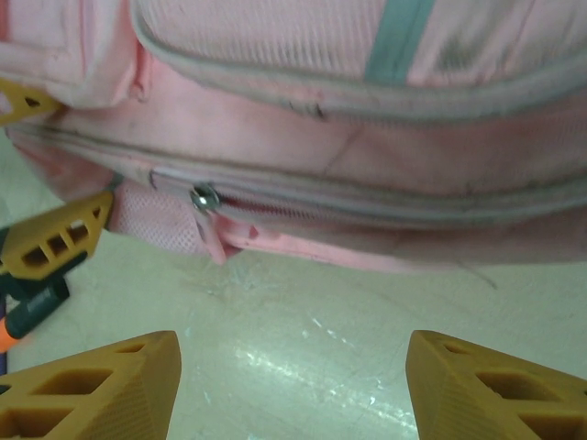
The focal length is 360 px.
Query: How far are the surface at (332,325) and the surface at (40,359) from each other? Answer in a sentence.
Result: My estimate is 286 mm.
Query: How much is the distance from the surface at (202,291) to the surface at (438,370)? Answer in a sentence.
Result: It comes to 185 mm.
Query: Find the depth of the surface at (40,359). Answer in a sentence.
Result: It's about 317 mm away.
